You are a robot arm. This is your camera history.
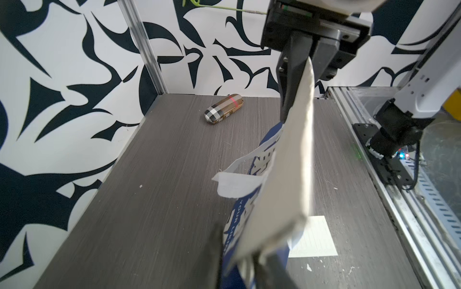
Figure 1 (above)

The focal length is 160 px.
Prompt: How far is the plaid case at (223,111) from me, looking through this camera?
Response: 55.7 centimeters

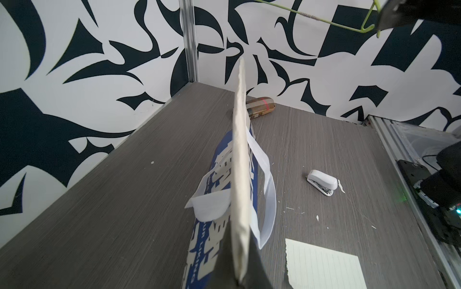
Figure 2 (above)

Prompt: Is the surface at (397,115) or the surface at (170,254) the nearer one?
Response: The surface at (170,254)

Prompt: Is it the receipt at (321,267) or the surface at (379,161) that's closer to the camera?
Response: The receipt at (321,267)

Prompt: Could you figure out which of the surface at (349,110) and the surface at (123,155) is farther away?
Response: The surface at (349,110)

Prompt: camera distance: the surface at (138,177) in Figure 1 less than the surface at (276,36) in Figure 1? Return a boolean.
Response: False

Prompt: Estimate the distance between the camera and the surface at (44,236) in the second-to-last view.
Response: 32.6 centimeters

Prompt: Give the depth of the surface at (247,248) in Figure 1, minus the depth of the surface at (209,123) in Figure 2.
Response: -43.8 centimeters

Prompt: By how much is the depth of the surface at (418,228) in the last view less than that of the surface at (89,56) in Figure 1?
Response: 7.7 centimeters

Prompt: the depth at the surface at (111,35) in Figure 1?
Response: 47.4 centimeters

